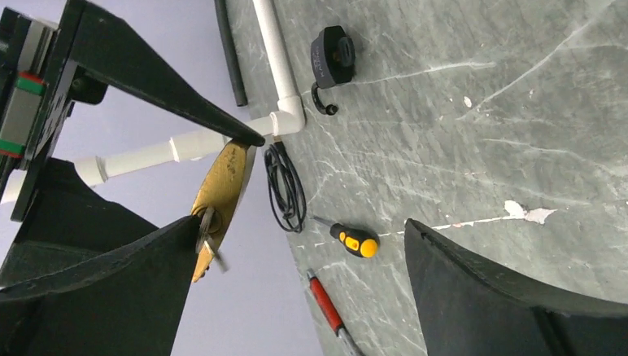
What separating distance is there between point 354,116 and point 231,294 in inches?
19.00

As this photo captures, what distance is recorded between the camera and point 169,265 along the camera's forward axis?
119mm

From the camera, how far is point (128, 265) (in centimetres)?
9.3

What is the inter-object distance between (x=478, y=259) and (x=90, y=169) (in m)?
0.424

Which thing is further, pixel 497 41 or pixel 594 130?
pixel 497 41

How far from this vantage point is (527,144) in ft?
0.696

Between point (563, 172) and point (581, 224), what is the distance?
0.031 meters

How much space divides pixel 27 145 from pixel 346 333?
20.98 inches

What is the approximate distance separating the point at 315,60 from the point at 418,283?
309 mm

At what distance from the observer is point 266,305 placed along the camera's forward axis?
71.9cm

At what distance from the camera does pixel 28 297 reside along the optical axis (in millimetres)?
65

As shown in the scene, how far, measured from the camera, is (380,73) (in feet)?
1.080

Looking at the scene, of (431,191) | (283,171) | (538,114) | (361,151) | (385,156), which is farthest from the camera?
(283,171)

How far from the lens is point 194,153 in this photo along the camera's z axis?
44.7cm

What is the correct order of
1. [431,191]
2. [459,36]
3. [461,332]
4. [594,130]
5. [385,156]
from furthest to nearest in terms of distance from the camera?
[385,156]
[431,191]
[459,36]
[594,130]
[461,332]

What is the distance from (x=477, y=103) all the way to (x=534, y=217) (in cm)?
8.3

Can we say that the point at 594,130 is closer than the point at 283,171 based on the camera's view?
Yes

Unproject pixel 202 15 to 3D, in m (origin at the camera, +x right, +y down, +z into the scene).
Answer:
(-0.257, -0.373, 0.809)

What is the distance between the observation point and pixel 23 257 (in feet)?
0.446

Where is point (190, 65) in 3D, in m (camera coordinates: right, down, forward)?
(-0.272, -0.247, 0.778)

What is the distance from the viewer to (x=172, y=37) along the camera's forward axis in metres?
0.776

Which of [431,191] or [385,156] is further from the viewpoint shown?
[385,156]

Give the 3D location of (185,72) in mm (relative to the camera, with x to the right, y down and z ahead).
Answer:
(-282, -229, 771)
